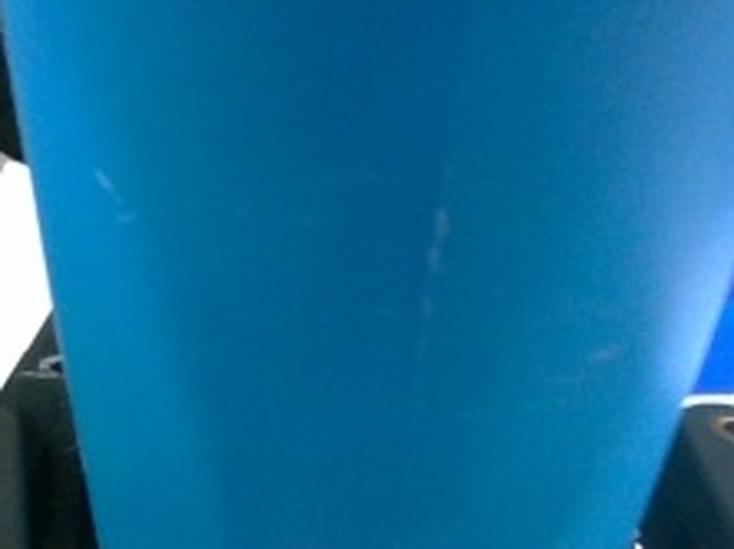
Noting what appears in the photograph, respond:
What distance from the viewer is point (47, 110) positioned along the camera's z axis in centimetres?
4.5

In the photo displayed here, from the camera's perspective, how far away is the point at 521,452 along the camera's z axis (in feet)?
0.189

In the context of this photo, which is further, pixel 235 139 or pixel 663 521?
pixel 663 521

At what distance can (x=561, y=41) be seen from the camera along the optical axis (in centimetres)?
4.1

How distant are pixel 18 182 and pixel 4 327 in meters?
0.133

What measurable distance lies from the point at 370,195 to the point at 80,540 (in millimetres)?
57

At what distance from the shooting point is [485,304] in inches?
1.94

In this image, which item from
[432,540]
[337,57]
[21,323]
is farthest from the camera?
[21,323]

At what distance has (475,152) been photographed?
1.72 inches

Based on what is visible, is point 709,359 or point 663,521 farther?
point 709,359

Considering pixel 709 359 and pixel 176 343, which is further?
pixel 709 359

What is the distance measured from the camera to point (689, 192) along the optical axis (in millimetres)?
50

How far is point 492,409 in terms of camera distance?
0.054 metres

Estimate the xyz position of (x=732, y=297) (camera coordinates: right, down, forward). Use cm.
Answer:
(12.4, 0.8, 27.3)

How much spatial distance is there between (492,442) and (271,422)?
1.7 cm

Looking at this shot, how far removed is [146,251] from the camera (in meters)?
0.047

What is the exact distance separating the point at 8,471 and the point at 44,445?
12 millimetres

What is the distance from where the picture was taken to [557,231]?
4.8 centimetres

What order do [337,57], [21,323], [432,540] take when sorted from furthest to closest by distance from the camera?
1. [21,323]
2. [432,540]
3. [337,57]

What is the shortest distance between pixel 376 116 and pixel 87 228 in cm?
2.2

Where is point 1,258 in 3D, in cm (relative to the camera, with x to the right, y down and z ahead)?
(-17.6, -0.8, 32.1)

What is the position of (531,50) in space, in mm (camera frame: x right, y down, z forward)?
(9, -12, 41)
